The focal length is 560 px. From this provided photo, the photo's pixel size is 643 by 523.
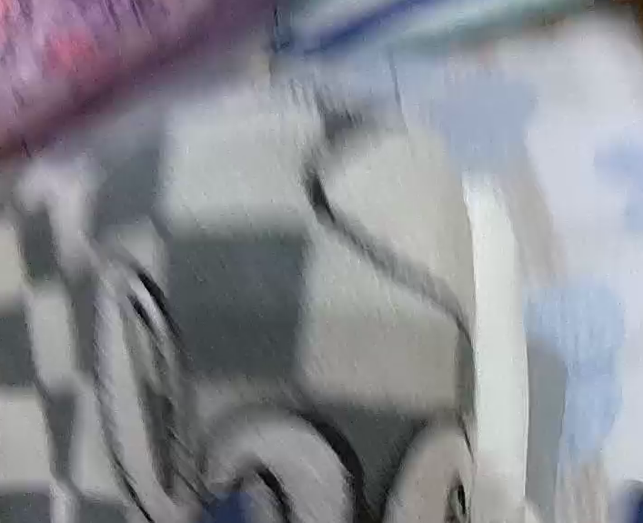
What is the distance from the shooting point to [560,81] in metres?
0.451

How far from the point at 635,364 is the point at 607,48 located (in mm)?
325

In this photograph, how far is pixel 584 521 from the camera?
270 mm

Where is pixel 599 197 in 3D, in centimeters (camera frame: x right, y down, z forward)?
(20.4, -5.3, 38.1)

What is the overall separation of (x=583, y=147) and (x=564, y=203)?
6.2cm

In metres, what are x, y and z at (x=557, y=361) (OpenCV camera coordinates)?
(0.146, 0.061, 0.324)

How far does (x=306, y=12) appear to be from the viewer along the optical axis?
1.733ft

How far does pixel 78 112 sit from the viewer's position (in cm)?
53.1

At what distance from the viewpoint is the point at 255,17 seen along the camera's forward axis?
21.29 inches

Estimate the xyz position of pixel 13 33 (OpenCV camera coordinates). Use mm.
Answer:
(-304, -225, 450)

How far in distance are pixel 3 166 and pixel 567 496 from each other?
57.9 cm

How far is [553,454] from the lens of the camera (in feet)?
0.964

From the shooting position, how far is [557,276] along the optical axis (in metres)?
0.355

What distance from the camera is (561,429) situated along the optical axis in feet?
0.986

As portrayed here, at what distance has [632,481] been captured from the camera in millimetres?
276
